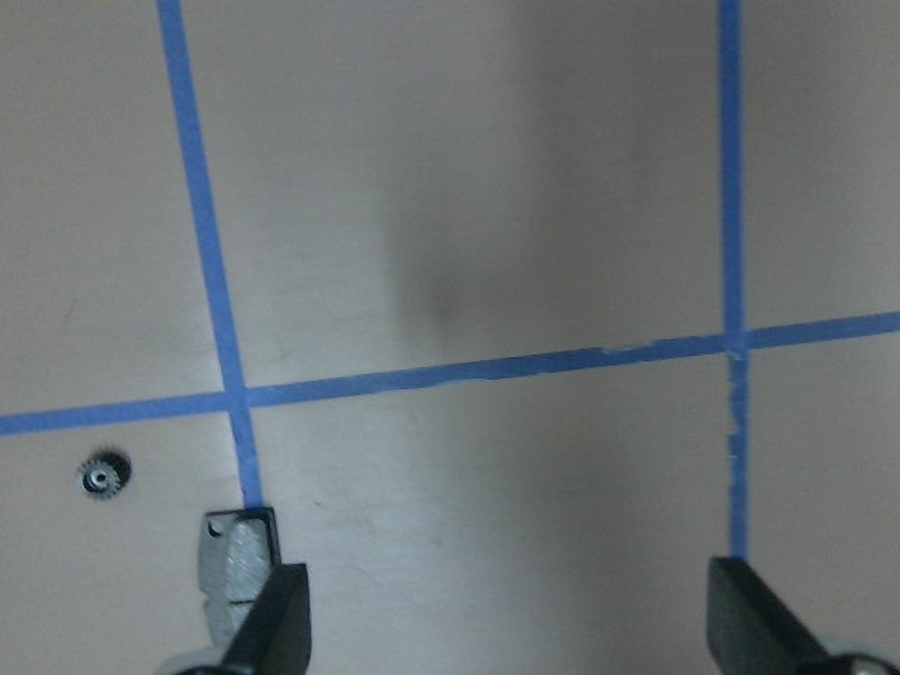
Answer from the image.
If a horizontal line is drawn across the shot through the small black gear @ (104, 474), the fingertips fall below it.
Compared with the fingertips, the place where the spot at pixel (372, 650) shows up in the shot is lower.
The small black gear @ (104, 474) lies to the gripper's left.
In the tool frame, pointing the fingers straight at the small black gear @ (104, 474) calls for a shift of 18.0 centimeters to the left and 2.4 centimeters down.
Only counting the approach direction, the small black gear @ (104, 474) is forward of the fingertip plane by 14.8 centimeters.
